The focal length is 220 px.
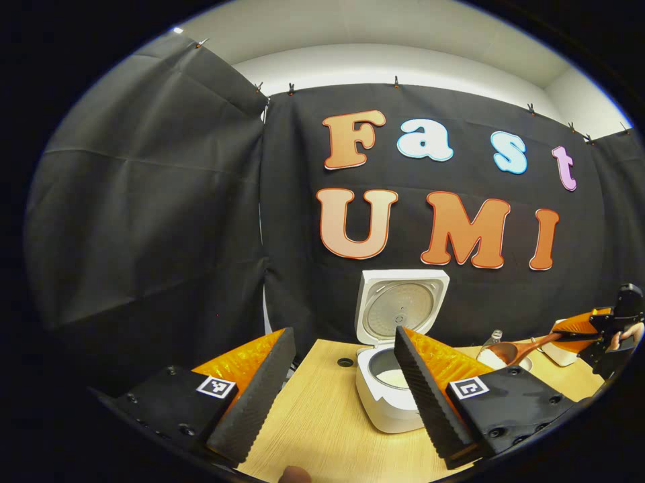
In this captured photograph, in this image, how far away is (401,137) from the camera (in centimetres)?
73.1

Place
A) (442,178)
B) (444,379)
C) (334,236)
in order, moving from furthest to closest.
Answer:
(334,236) > (442,178) > (444,379)

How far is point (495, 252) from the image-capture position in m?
0.627

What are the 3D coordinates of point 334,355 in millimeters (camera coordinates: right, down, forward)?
(33, 480, 695)

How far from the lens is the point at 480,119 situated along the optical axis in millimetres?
594

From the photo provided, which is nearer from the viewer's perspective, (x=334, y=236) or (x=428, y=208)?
(x=428, y=208)

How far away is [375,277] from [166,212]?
60.0 centimetres

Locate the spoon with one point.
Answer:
[522,349]

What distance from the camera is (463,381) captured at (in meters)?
0.057

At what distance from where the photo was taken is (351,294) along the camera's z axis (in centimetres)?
86.1

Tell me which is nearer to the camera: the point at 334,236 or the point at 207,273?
the point at 207,273

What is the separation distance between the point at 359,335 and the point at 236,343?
598 mm

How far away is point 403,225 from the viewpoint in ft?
2.471

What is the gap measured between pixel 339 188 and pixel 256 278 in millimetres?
584

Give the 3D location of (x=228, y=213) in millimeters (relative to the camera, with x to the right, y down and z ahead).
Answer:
(-366, -121, 767)

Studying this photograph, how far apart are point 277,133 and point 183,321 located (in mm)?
983

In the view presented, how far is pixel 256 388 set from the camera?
0.241ft

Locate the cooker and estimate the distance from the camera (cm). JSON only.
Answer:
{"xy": [384, 402], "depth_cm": 26.2}

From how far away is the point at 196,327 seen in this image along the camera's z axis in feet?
1.951
